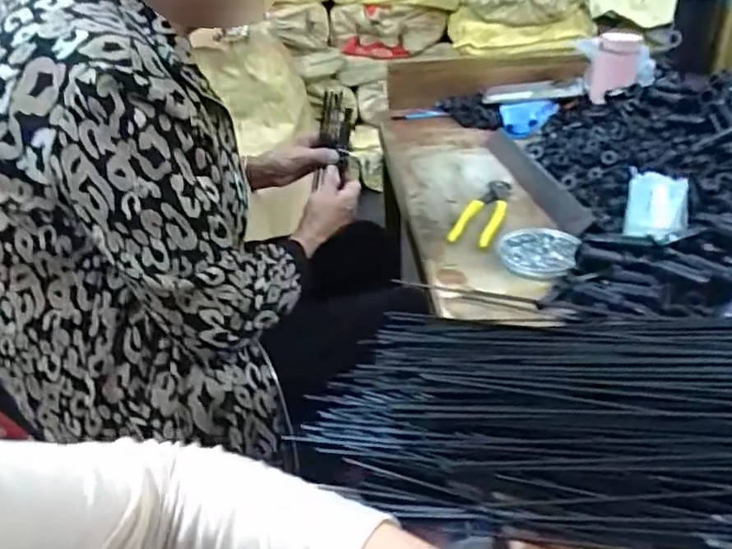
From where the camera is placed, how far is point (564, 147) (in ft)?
2.871

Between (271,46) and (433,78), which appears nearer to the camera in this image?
(433,78)

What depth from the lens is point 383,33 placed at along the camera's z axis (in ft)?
7.103

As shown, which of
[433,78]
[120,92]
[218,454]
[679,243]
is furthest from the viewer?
[433,78]

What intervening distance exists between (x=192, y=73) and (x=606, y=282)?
47.9 centimetres

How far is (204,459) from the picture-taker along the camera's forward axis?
0.368 m

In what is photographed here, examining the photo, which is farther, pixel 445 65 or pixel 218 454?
pixel 445 65

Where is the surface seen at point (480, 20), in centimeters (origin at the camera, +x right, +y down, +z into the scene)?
(37.8, -83.5, 205.7)

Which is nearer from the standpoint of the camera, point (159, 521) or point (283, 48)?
point (159, 521)

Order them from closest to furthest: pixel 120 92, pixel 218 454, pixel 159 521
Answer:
pixel 159 521
pixel 218 454
pixel 120 92

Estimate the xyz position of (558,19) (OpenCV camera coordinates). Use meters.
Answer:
(0.601, -0.799, 1.954)

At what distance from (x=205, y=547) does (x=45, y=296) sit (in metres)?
0.440

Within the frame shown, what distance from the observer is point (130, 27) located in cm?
60.3

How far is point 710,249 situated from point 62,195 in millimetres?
641

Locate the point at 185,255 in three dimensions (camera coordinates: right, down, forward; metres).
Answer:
(-0.182, -0.019, 0.629)

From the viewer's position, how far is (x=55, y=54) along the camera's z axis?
565 mm

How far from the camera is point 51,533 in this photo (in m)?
0.282

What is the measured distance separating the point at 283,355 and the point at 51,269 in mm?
275

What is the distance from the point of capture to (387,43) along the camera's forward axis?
219.3 cm

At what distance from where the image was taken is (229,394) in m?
0.720

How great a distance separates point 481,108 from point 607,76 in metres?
0.207

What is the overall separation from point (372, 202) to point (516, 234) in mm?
1777

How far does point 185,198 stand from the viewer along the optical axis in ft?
2.027
